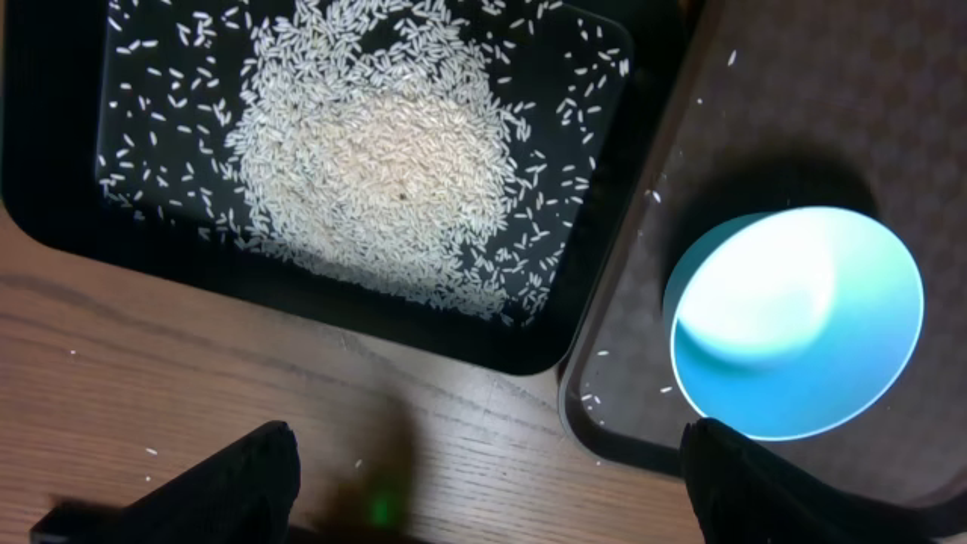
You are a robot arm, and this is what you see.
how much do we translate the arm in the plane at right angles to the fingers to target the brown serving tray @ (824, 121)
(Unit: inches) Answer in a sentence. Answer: To aim the arm at the brown serving tray @ (824, 121), jog it 6.8 in right and 1.3 in up.
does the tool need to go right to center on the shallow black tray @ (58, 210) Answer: no
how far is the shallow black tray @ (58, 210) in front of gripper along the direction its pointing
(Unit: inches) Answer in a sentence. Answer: Projected onto the approach axis, the distance from the fingertips to the shallow black tray @ (58, 210) comes to 6.2 in.
